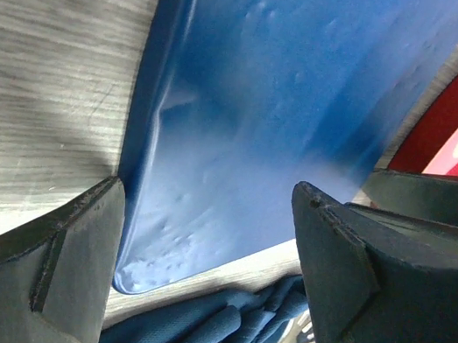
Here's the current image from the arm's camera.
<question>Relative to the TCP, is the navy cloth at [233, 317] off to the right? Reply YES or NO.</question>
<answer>YES</answer>
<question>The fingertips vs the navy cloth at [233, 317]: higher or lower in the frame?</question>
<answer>higher</answer>
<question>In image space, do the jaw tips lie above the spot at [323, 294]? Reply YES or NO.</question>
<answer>YES</answer>
